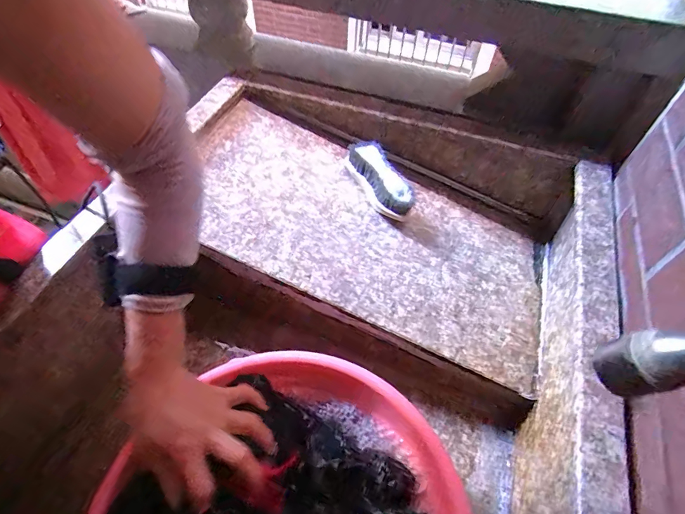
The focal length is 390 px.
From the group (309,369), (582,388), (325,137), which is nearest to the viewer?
(582,388)

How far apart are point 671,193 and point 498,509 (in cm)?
40.9

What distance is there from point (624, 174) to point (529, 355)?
26.4 cm

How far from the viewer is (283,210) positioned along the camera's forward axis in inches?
21.65

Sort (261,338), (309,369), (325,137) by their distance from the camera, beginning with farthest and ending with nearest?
(325,137), (261,338), (309,369)

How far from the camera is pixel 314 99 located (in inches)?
24.53

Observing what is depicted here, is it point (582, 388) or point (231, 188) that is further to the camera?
point (231, 188)

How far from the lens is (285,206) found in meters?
0.56

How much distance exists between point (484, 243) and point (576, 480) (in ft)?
1.20

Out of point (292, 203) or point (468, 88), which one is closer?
point (292, 203)

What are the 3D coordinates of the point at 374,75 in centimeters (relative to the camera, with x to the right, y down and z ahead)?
(6.0, -34.6, 74.5)

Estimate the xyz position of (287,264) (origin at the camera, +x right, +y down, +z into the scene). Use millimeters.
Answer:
(-74, 10, 508)

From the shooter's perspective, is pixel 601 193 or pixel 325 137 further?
pixel 325 137

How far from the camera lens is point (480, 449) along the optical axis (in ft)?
1.70

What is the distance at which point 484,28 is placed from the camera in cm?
54.9

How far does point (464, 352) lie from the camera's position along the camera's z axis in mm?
503

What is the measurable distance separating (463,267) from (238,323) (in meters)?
0.35

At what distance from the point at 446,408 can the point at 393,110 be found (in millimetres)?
450

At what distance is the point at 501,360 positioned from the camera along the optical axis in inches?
20.07

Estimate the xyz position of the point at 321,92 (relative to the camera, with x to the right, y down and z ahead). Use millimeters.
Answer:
(-35, -265, 628)

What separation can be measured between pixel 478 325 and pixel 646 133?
12.46 inches

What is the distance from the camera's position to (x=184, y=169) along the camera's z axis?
30.7 centimetres

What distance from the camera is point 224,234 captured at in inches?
20.06
